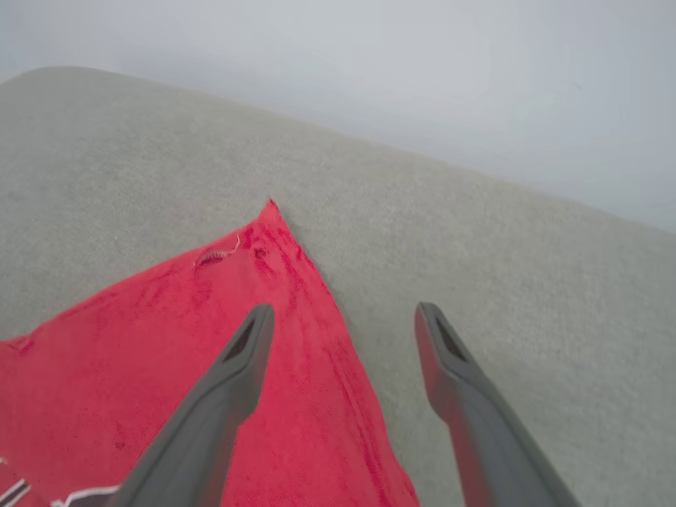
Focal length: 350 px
Input: Say which is nearer to the lens: the point at column 594, row 241 or the point at column 513, row 384.
[A] the point at column 513, row 384
[B] the point at column 594, row 241
Output: A
Input: If you measured straight from the point at column 539, row 320 to the point at column 232, row 253 with a ruler, what would you get?
[A] 18.1 inches
[B] 4.5 inches
[C] 9.1 inches
[D] 36.2 inches
Output: C
Input: Quick one: how much further out is the point at column 398, row 184 than the point at column 375, row 405?
[A] 3.6 inches
[B] 6.2 inches
[C] 10.8 inches
Output: A
Input: which one closer to camera, the point at column 539, row 320 or the point at column 229, row 236?
[A] the point at column 539, row 320
[B] the point at column 229, row 236
Output: A
Input: What's the depth to the point at column 232, row 253?
[A] 10.8 inches
[B] 6.9 inches
Output: A
Input: Distance, the point at column 375, row 405 to the point at column 398, row 184?
[A] 2.1 inches
[B] 13.5 inches
[C] 7.2 inches
[D] 3.9 inches
Output: C
